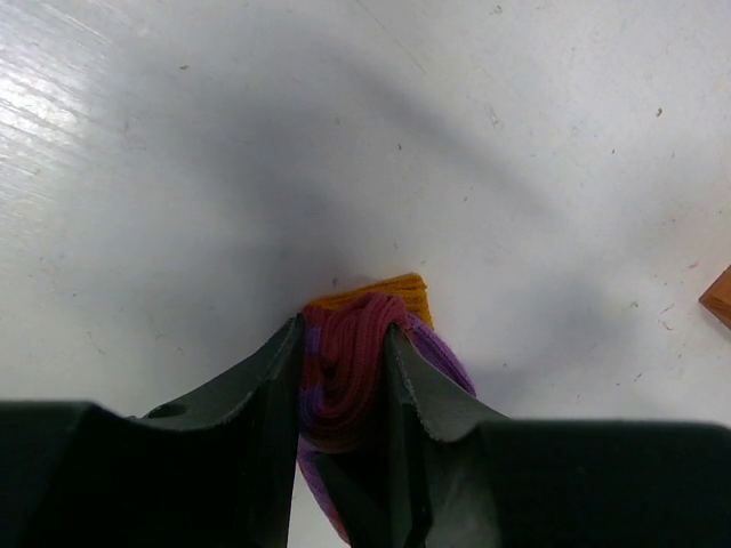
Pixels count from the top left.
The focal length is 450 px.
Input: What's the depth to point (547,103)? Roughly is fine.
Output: 15 cm
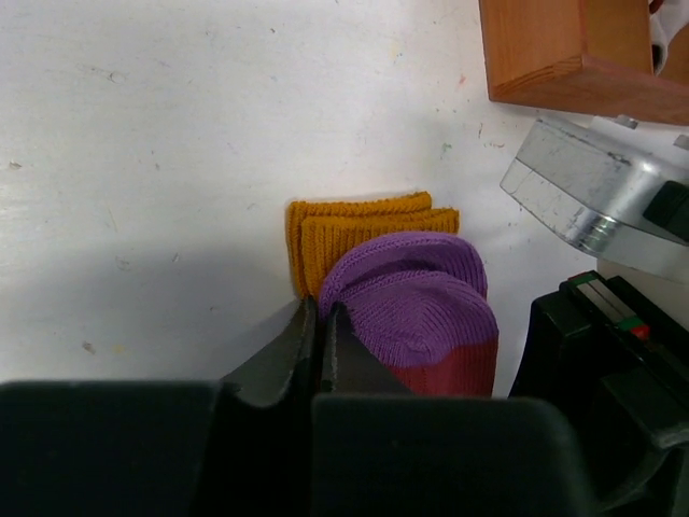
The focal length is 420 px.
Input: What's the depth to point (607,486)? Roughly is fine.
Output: 11 cm
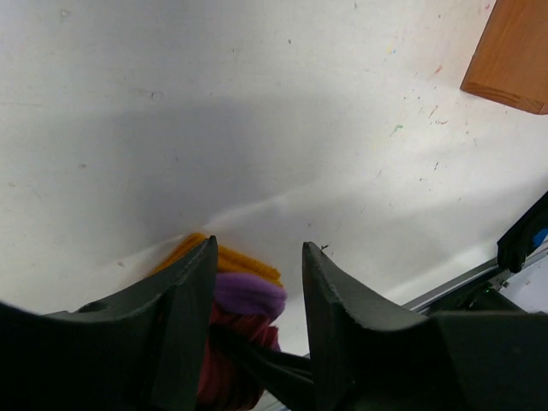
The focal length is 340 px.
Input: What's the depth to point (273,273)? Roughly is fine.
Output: 21 cm
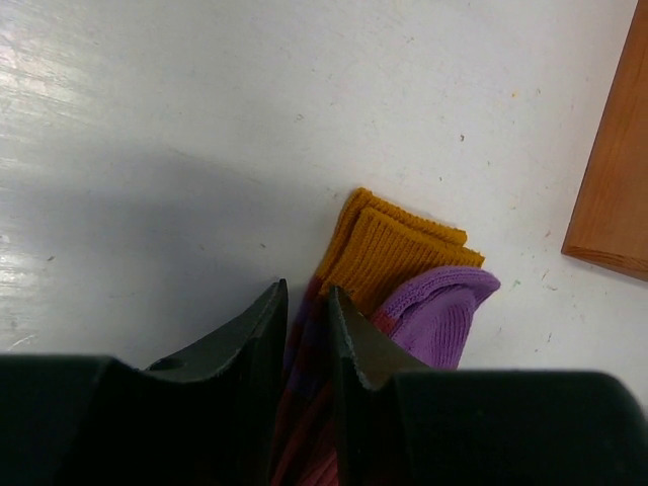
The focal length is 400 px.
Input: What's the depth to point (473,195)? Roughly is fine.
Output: 20 cm
